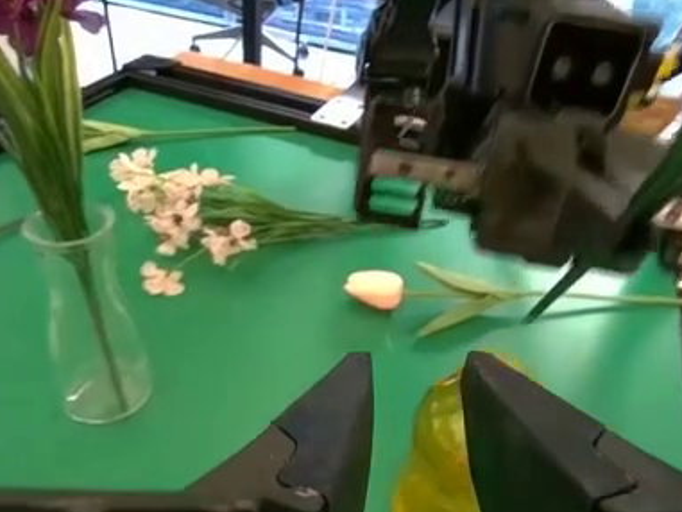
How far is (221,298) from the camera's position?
1.683ft

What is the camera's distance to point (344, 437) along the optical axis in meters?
0.072

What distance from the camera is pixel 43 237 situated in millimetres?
322

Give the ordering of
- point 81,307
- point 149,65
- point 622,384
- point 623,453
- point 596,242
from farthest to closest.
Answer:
1. point 149,65
2. point 622,384
3. point 81,307
4. point 596,242
5. point 623,453

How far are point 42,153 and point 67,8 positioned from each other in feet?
0.247

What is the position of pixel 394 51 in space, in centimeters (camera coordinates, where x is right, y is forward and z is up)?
(5.8, 63.6, 22.2)

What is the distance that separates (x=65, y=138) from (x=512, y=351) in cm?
38.5

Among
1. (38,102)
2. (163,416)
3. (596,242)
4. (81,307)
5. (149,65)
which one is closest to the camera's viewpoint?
(596,242)

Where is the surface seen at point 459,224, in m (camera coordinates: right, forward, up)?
(0.134, 0.661, 0.035)

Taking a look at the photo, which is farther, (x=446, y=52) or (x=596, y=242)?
(x=446, y=52)

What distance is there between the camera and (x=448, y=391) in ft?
1.055

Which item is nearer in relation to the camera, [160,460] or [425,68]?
[160,460]

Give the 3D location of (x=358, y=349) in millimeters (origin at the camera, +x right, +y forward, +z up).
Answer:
(15, 483, -79)

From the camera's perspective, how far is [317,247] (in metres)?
0.593

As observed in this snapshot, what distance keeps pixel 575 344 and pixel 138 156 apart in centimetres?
48.5

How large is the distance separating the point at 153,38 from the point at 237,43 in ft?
1.586

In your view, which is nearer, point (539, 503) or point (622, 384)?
point (539, 503)

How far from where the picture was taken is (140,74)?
0.861m

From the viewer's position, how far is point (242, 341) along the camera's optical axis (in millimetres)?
475

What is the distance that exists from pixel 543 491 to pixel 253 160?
2.252 feet

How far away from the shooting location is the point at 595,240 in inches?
8.50

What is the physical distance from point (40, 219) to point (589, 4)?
301 millimetres

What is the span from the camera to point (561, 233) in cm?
23.4
